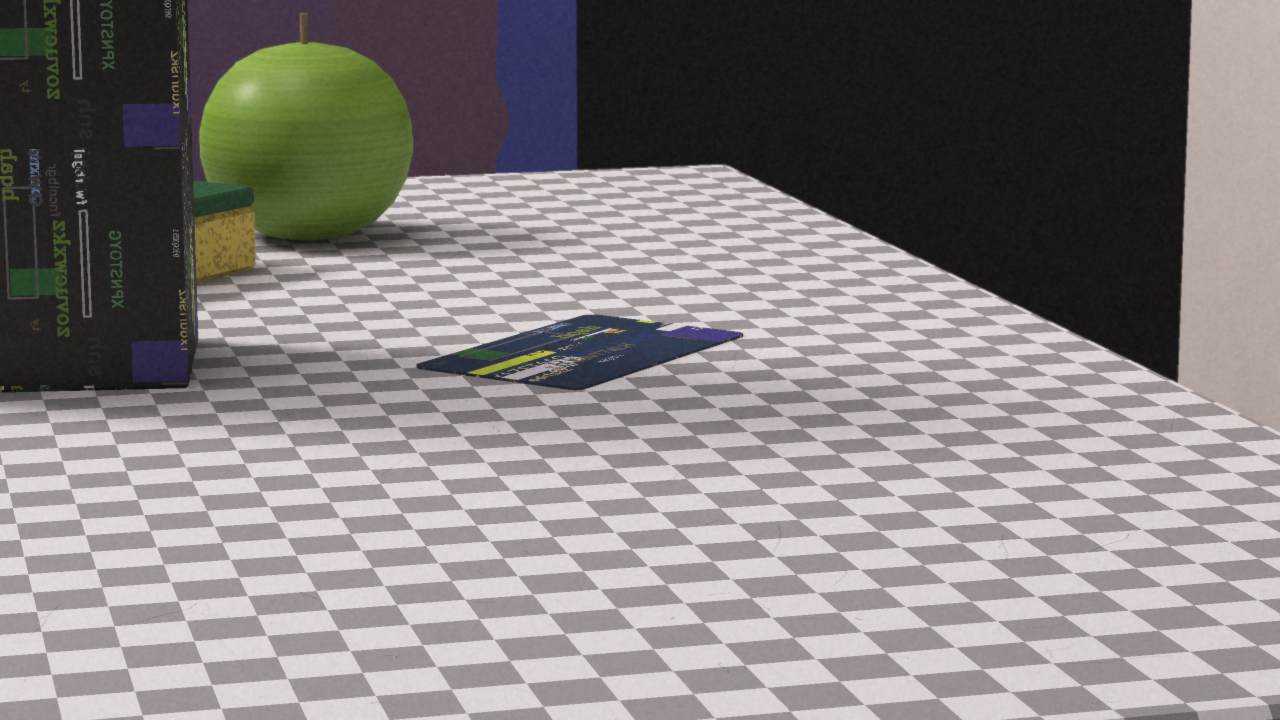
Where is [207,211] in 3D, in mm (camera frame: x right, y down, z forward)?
(-134, -46, 921)

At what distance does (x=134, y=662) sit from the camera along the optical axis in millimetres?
547

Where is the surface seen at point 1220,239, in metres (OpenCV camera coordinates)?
(0.236, -0.049, 1.212)

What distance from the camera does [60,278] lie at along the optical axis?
765mm

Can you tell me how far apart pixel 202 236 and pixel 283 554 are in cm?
31.8

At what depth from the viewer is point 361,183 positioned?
3.198 feet

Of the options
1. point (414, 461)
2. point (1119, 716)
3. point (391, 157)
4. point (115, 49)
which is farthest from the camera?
point (391, 157)

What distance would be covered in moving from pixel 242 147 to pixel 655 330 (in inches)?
7.55

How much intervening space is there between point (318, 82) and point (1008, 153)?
339.3cm

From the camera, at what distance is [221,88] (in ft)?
3.220

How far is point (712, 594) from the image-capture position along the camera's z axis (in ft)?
1.933

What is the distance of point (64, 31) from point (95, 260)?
5.9cm

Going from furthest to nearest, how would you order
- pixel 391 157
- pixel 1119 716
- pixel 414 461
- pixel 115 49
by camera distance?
pixel 391 157
pixel 115 49
pixel 414 461
pixel 1119 716

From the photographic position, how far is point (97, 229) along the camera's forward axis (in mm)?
764

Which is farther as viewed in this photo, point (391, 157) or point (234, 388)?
point (391, 157)

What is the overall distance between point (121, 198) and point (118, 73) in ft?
0.105

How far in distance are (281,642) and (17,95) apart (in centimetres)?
24.7

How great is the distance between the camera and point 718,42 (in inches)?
177.36

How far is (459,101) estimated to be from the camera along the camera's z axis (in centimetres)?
144.7

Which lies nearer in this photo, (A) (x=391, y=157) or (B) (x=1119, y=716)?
(B) (x=1119, y=716)

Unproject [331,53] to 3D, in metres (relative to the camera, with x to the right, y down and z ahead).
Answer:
(-0.102, -0.101, 0.982)

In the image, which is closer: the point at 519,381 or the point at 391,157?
the point at 519,381

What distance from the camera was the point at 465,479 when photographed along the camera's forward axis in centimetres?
68.0
